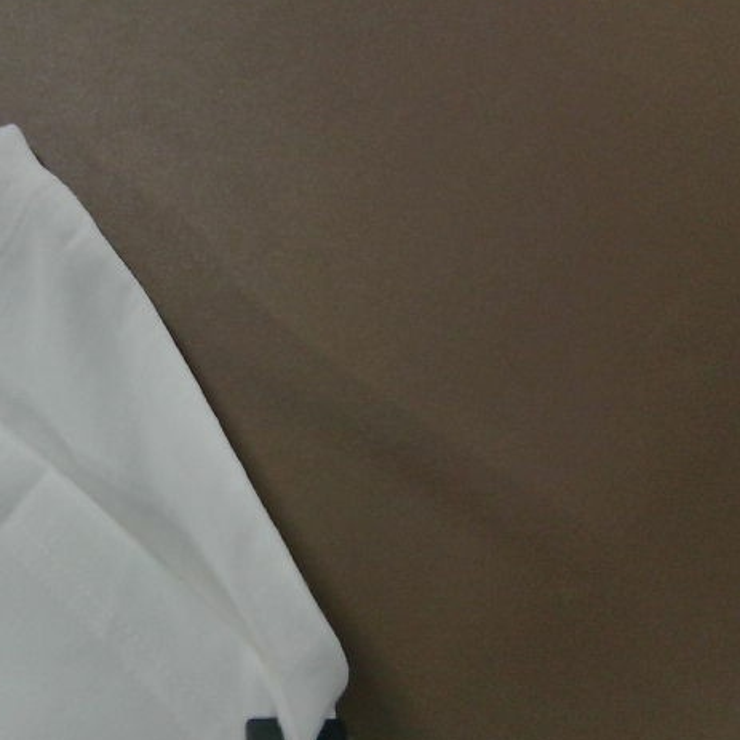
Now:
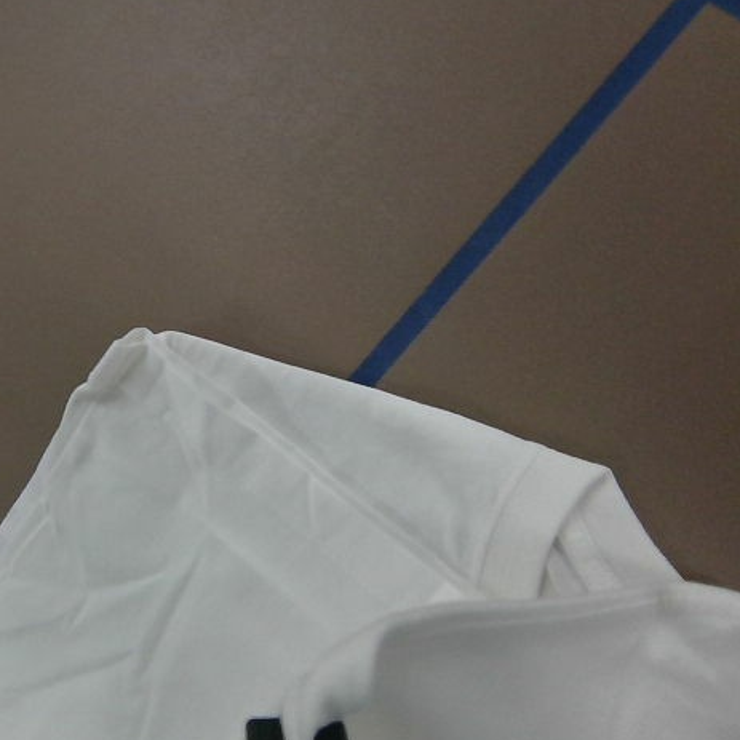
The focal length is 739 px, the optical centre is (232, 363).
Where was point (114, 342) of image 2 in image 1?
out of view
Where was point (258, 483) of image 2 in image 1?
out of view
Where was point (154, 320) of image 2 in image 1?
out of view
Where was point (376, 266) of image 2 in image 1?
out of view
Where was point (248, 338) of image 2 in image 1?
out of view
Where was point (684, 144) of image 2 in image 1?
out of view
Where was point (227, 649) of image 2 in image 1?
out of view
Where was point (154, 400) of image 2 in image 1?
out of view
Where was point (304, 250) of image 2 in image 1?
out of view
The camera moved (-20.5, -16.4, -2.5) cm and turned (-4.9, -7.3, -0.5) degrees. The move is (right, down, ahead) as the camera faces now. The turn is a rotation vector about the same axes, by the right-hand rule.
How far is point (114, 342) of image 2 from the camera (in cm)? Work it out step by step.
Match in image 1: out of view, so can't triangulate
Depth by eye ≈ 33.2 cm
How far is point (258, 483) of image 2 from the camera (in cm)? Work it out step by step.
Match in image 1: out of view, so can't triangulate
Depth by eye ≈ 30.2 cm
